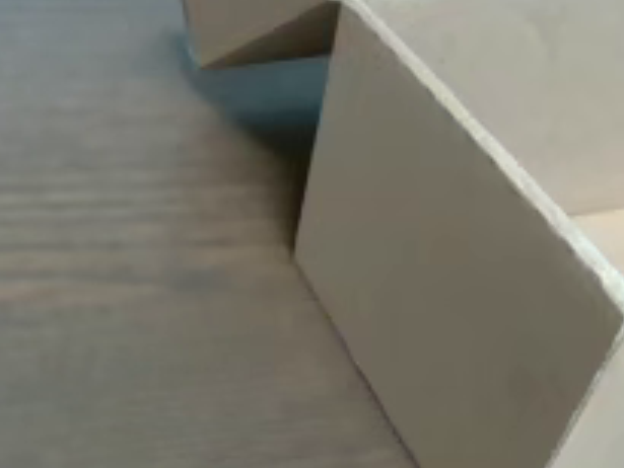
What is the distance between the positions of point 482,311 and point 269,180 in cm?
15.5

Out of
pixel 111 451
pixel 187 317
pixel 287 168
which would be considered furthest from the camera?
pixel 287 168

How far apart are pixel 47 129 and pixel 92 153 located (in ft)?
0.082

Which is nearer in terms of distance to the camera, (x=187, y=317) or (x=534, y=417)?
(x=534, y=417)

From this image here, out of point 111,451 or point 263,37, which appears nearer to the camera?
point 111,451

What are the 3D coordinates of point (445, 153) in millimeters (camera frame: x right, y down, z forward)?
(31, -19, 256)

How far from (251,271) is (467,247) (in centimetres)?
11.1

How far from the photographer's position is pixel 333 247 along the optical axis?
322mm

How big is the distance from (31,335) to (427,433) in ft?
0.412

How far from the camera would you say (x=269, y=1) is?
32.7 cm

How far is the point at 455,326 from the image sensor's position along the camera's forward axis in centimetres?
26.6

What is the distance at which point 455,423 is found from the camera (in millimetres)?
273

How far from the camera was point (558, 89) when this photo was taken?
36.5cm

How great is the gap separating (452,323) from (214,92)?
206mm

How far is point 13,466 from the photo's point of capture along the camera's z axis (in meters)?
0.266

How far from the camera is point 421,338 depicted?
0.922ft

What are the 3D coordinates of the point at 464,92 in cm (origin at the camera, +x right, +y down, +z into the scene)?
(4.9, -4.6, 35.0)

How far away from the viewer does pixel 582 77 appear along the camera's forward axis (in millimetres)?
365

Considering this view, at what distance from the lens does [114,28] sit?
1.530ft

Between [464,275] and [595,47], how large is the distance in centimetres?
13.6

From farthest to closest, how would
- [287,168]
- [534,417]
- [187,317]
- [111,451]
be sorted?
1. [287,168]
2. [187,317]
3. [111,451]
4. [534,417]

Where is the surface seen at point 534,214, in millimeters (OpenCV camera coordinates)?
(47, -4, 229)
